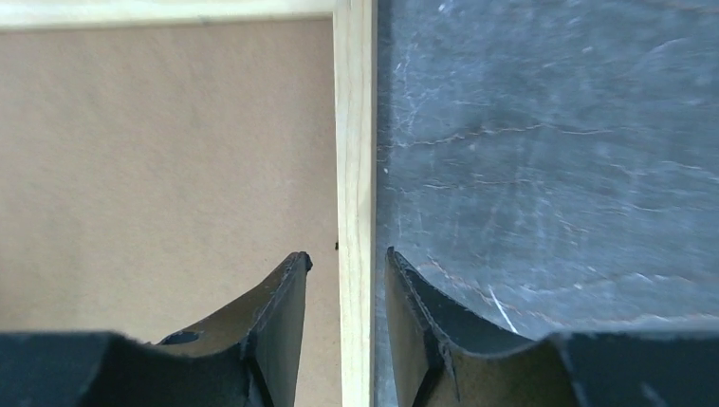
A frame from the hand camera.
Prompt: Could you figure out which of pixel x=298, y=114 and pixel x=248, y=307 is farther away?
A. pixel x=298, y=114 B. pixel x=248, y=307
Response: A.

Prompt: Give me the direct distance from pixel x=248, y=307 to pixel x=232, y=27.
A. 13.9 cm B. 9.9 cm C. 7.0 cm
Response: A.

Prompt: Check whether the distance from the camera to pixel x=232, y=27 exceeds 9 cm.
A. Yes B. No
Response: A.

Prompt: Camera-to-pixel x=460, y=286 range?
A. 40.7 cm B. 20.2 cm
Response: B.

Prompt: Depth of pixel x=294, y=27 from the viewer?
A. 25.4 cm B. 17.6 cm
Response: B.

Prompt: Are the camera and pixel x=510, y=54 separated by more than 20 cm?
A. Yes B. No
Response: B.

Prompt: i need the depth for pixel x=272, y=254
A. 21.3 cm B. 39.3 cm C. 134.3 cm D. 72.7 cm
Response: A.

